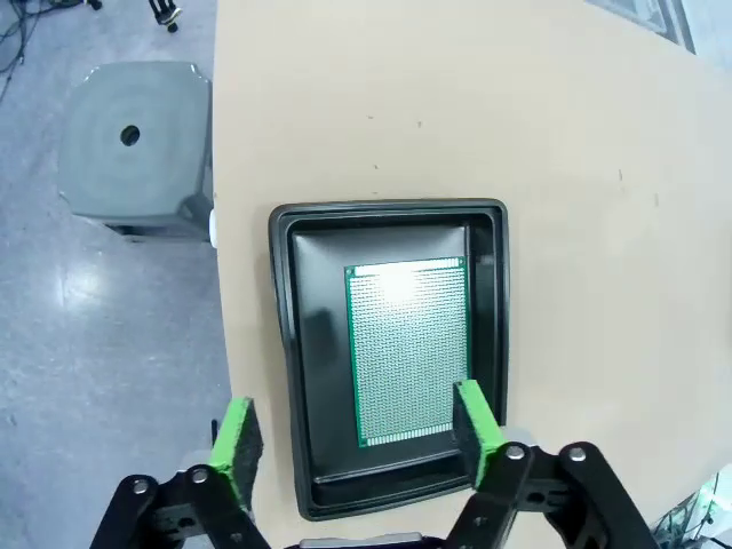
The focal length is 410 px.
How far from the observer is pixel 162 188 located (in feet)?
1.934

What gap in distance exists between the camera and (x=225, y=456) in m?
0.106

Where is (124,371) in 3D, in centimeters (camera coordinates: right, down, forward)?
(-65.3, 25.0, 98.3)

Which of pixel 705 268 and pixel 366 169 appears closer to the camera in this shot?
pixel 366 169

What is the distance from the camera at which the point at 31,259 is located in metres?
0.891

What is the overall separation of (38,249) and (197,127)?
719mm

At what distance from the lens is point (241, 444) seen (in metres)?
0.117

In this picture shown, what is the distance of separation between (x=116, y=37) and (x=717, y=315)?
1451mm

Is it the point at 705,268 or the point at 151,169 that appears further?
the point at 151,169

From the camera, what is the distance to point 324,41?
0.231 metres

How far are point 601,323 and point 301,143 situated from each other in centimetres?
27.1

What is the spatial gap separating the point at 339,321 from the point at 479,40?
221 mm

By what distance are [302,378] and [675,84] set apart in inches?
18.31

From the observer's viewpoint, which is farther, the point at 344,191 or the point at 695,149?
the point at 695,149

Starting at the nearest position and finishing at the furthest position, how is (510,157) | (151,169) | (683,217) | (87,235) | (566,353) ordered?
1. (510,157)
2. (566,353)
3. (683,217)
4. (151,169)
5. (87,235)

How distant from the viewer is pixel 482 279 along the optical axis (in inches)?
10.03

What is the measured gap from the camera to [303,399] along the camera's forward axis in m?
0.236

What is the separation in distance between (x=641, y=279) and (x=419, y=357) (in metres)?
0.225

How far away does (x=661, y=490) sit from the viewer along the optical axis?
36.8cm

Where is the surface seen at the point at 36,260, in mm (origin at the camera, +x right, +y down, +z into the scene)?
(-909, -54, 896)

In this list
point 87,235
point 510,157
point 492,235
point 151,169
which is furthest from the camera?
point 87,235

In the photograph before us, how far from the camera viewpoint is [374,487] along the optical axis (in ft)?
0.805

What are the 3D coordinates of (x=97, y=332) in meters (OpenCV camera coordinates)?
(-0.720, 0.143, 0.958)
